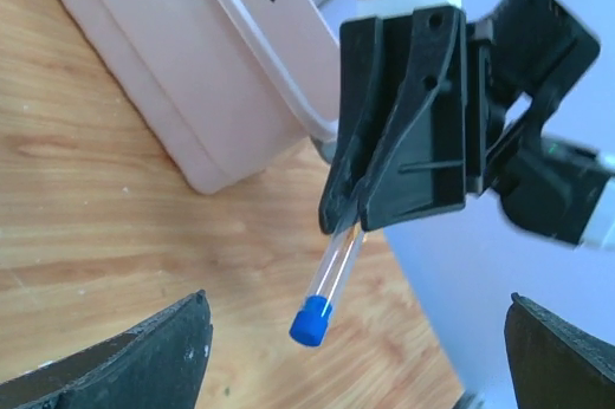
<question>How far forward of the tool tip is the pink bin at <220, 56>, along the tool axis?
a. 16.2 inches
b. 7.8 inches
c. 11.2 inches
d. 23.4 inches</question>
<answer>c. 11.2 inches</answer>
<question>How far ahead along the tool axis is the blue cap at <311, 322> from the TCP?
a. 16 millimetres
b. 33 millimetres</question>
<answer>a. 16 millimetres</answer>
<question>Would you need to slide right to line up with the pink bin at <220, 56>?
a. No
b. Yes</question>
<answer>a. No</answer>
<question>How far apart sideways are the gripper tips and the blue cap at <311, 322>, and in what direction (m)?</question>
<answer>left: 0.018 metres</answer>
